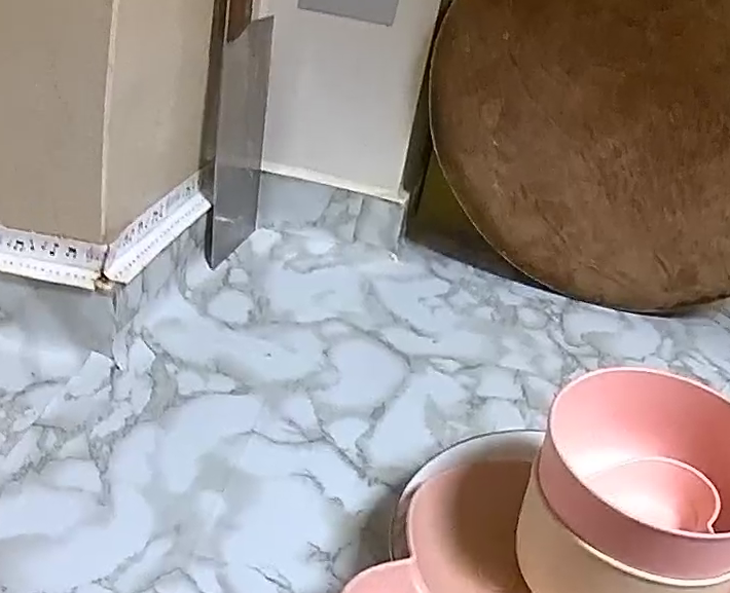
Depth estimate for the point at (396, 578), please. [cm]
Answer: It's about 29.8 cm away.
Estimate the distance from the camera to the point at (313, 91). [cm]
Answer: Its depth is about 63.5 cm.
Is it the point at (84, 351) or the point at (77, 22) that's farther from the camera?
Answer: the point at (84, 351)
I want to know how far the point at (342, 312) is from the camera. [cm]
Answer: Approximately 58.1 cm.
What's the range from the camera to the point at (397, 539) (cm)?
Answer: Roughly 33.6 cm from the viewpoint.
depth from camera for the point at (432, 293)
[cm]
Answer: Maybe 63.5 cm.
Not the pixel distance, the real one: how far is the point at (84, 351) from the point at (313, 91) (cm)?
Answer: Estimated: 29.2 cm.
